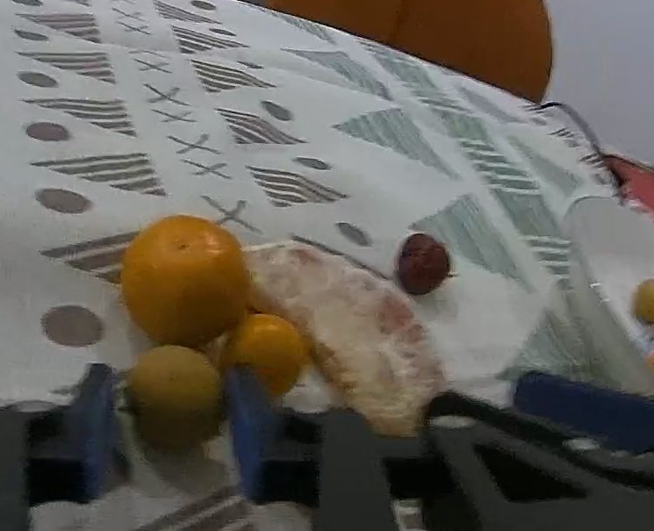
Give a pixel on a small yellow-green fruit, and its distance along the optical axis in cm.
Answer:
(175, 396), 15.1 cm

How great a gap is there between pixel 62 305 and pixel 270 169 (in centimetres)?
13.1

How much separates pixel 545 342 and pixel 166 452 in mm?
198

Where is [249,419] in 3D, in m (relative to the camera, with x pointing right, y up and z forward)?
(-0.013, -0.027, 0.114)

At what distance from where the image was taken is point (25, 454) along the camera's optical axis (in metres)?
0.081

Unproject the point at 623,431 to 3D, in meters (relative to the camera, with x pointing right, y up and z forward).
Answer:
(0.097, -0.053, 0.190)

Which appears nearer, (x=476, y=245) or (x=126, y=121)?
(x=126, y=121)

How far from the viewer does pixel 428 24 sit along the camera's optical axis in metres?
0.845

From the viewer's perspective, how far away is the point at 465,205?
1.190 ft

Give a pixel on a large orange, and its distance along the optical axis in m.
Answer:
[186,280], 0.179 m

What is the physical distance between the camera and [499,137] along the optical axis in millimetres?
483

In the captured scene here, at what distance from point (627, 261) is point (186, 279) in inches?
12.13

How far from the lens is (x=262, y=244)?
23.3 centimetres

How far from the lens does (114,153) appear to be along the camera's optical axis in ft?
0.806

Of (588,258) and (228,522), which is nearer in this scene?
(228,522)

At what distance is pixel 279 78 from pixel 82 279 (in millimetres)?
219

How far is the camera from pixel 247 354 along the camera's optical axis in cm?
18.5

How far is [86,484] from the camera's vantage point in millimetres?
92

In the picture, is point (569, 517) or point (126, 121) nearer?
point (569, 517)
